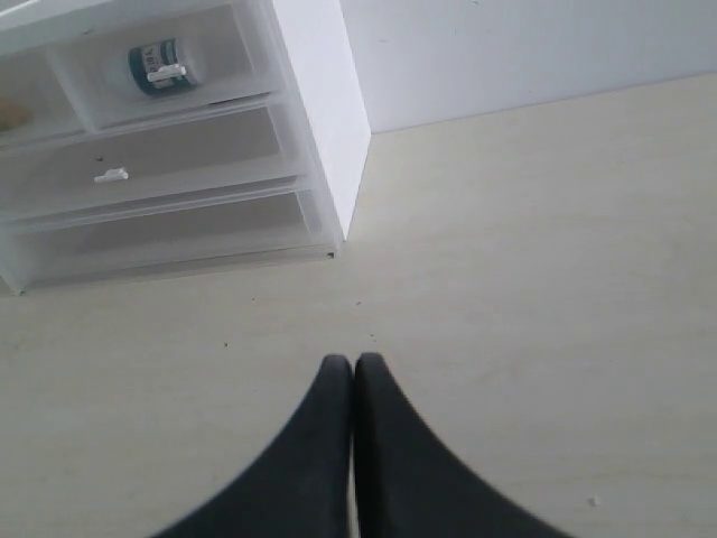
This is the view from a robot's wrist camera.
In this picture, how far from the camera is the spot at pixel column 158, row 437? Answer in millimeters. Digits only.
365
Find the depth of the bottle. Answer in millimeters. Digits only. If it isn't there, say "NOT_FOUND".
428
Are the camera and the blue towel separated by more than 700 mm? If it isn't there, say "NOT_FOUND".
NOT_FOUND
